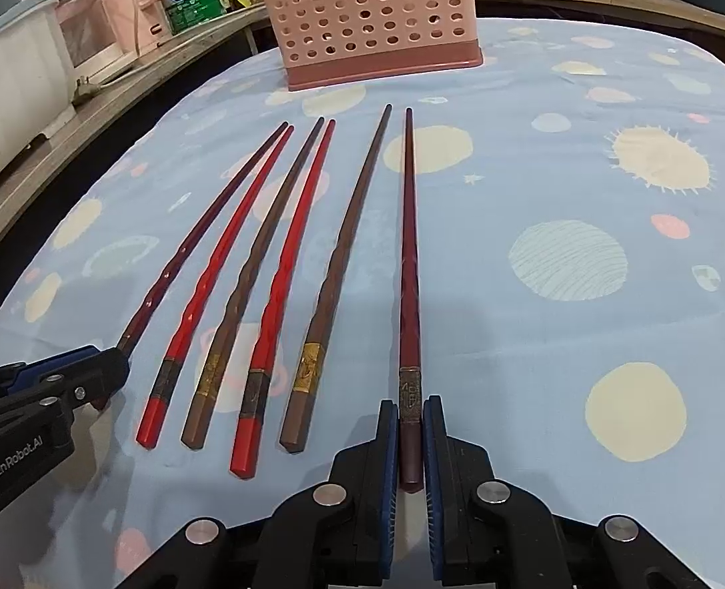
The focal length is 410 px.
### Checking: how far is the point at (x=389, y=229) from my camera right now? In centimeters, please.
about 18.8 cm

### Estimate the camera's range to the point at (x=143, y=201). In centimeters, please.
about 28.8 cm

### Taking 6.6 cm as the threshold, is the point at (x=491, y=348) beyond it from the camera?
yes

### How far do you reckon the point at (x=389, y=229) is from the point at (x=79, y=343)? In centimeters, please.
about 18.9 cm

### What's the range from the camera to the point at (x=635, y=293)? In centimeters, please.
about 13.2 cm

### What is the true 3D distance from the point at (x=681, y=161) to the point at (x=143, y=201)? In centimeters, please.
about 37.0 cm

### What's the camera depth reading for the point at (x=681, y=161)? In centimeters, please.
about 17.5 cm

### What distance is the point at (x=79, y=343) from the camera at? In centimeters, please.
about 20.1 cm

